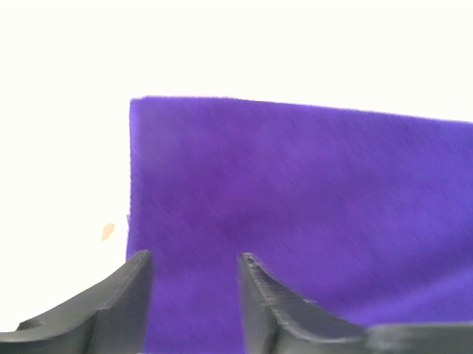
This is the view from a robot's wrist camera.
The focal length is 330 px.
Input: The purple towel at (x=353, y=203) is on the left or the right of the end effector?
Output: I'm going with right.
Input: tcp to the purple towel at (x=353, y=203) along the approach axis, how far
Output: About 6 centimeters.
